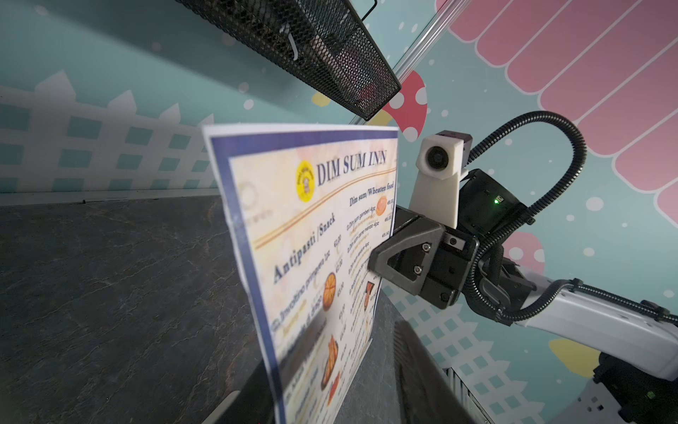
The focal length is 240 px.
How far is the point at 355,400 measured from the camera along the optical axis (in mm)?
427

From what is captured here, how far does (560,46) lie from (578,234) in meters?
0.43

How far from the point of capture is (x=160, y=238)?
37.5 centimetres

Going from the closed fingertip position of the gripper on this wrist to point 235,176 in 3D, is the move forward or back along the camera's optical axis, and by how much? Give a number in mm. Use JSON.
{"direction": "back", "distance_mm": 43}

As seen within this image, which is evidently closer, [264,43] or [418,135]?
[264,43]

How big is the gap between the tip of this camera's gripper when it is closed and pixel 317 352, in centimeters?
1.9

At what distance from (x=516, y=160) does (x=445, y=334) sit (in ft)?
1.67

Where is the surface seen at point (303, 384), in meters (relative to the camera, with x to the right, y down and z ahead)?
(-0.015, 0.067, 0.095)

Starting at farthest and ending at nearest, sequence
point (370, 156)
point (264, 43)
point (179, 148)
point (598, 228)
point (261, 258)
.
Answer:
point (598, 228) → point (179, 148) → point (264, 43) → point (370, 156) → point (261, 258)

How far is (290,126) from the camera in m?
0.07

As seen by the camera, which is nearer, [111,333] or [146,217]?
[111,333]

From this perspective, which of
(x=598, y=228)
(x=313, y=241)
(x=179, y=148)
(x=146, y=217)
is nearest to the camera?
(x=313, y=241)

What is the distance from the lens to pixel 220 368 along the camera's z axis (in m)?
0.32

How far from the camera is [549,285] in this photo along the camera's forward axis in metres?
0.28

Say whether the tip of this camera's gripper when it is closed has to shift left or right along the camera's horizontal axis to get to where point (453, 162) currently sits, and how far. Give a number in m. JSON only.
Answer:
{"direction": "right", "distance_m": 0.095}

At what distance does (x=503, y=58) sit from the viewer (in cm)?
61.9

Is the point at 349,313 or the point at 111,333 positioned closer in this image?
the point at 349,313

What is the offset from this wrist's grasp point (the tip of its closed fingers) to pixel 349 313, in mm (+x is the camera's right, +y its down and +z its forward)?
(4, 11, 49)

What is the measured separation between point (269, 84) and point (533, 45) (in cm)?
65.1

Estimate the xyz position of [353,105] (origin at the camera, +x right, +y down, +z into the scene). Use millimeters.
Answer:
(18, -151, 383)

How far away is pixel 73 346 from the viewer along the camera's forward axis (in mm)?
242

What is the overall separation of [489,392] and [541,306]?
2.054 ft

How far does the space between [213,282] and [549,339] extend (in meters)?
0.82

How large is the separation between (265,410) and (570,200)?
778 mm

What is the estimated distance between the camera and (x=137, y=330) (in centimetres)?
28.5

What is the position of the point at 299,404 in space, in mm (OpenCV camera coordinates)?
(-17, 73, 93)

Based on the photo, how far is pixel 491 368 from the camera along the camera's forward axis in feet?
2.23
